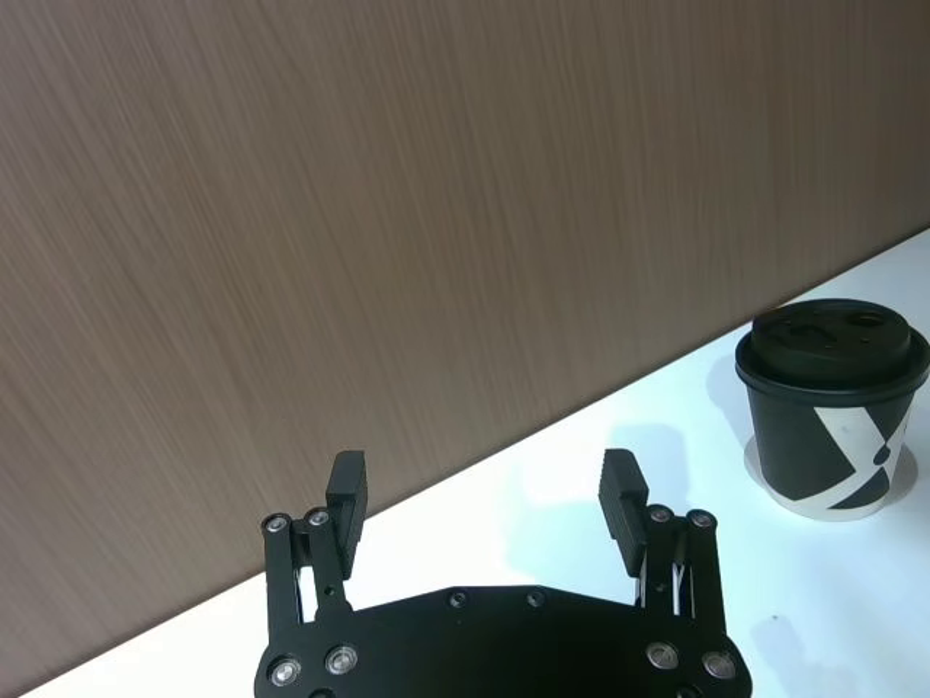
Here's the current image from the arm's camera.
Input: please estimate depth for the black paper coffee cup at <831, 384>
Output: Roughly 27.6 cm.
